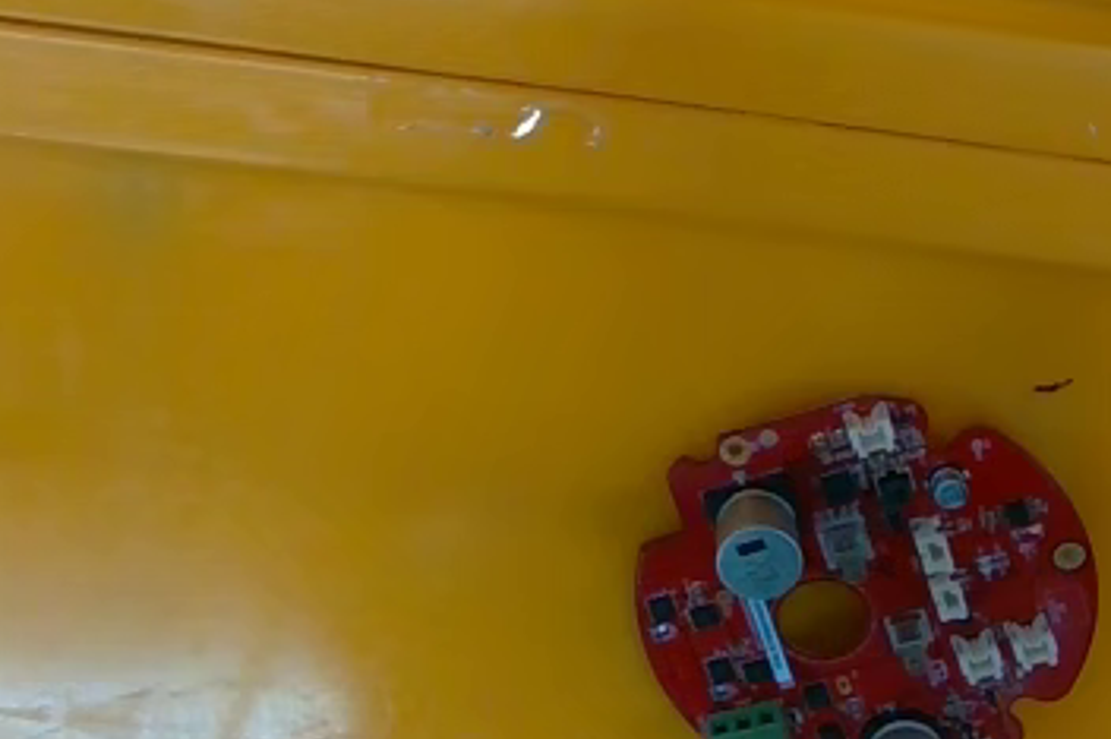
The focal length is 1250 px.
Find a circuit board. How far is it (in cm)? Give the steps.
Pixel: (964, 582)
Edges: (637, 607), (1098, 582)
Apparent size = √((1098 − 637)² + (607 − 582)²) = 462 px
Real size ≈ 9.2 cm
Depth = focal length × real size / apparent size = 1250 × 9.2 / 462 = 24.9 cm
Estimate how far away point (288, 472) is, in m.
0.246
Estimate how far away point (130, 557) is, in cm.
25.0
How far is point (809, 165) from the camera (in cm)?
16.8
